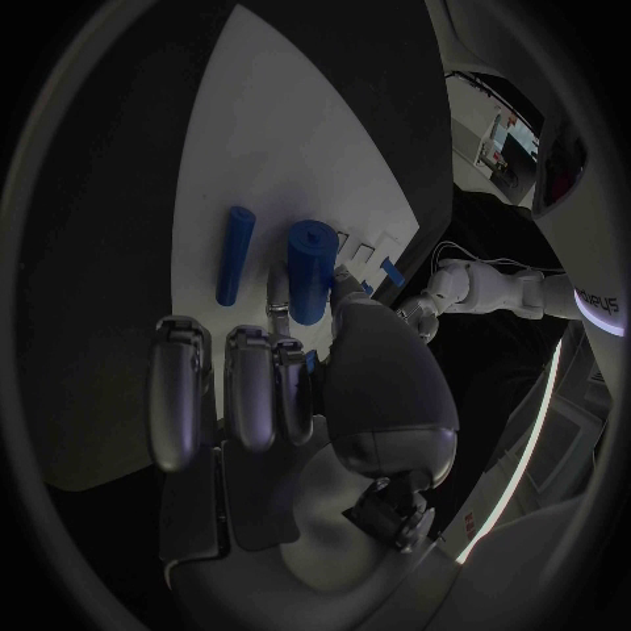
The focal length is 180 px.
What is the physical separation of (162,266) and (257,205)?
2.42 inches

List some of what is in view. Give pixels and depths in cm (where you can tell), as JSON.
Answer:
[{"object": "thinner blue rod", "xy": [233, 254], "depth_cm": 8.8}, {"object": "thick blue cylinder", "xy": [309, 270]}]

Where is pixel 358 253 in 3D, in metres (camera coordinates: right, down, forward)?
(0.049, -0.052, 0.177)

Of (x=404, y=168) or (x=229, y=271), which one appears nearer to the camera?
(x=229, y=271)

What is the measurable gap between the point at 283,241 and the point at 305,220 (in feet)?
0.071

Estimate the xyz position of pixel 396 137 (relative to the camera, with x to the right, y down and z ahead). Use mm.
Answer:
(79, -132, 121)

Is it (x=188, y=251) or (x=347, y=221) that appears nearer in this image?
(x=188, y=251)

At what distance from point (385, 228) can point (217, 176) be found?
213mm

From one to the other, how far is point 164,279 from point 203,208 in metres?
0.042

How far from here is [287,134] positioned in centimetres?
7.5

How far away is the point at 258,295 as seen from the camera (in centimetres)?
14.2

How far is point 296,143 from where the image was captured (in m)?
0.082

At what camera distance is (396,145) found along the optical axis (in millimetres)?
128

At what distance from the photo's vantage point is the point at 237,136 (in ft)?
0.202

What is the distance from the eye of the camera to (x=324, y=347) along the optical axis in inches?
16.89

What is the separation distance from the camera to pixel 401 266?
0.430 metres

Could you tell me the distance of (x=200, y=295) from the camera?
0.341 ft

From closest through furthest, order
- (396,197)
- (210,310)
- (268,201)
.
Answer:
(268,201), (210,310), (396,197)
